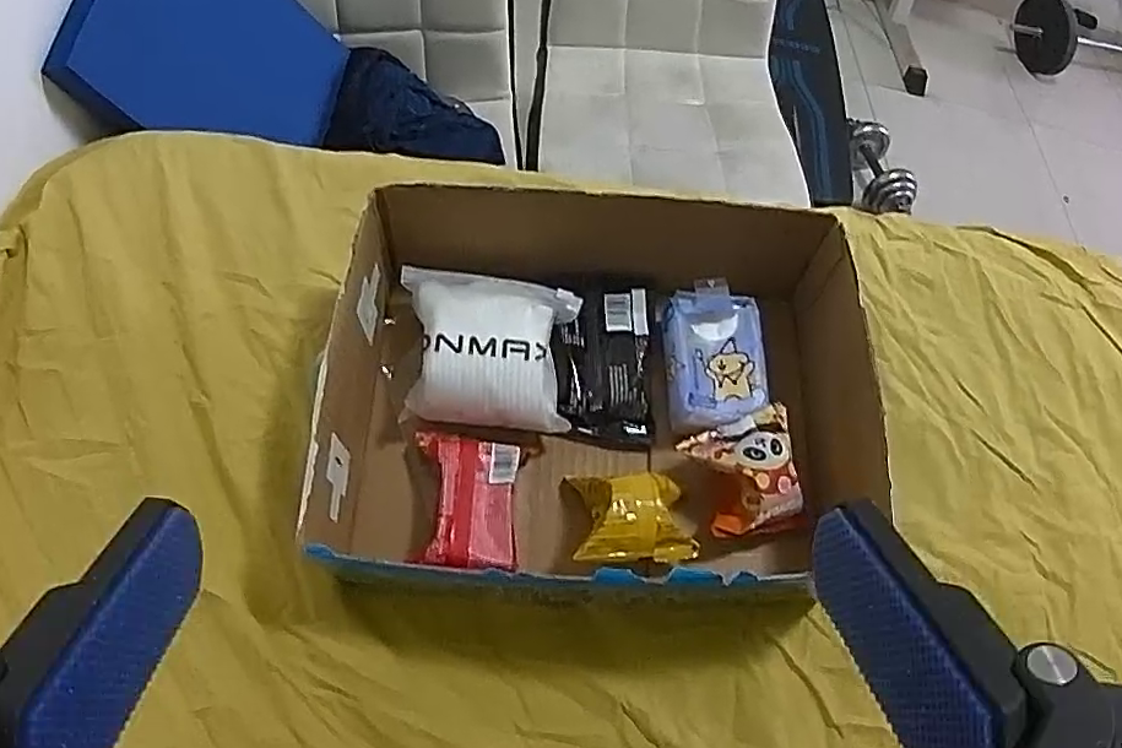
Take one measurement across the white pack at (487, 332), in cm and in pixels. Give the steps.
Physical size ≈ 10.5 cm
Endpoints: (478, 425), (493, 277)
Apparent size = √((493 − 478)² + (425 − 277)²) = 149 px
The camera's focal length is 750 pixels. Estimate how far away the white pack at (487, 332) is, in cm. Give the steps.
Depth = focal length × physical size ÷ apparent size = 750 × 10.5 ÷ 149 = 52.9 cm
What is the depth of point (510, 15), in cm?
108.9
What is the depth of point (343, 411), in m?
0.464
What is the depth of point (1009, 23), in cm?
214.6
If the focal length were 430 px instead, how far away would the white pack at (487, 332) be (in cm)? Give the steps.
Depth = focal length × physical size ÷ apparent size = 430 × 10.5 ÷ 149 = 30.3 cm
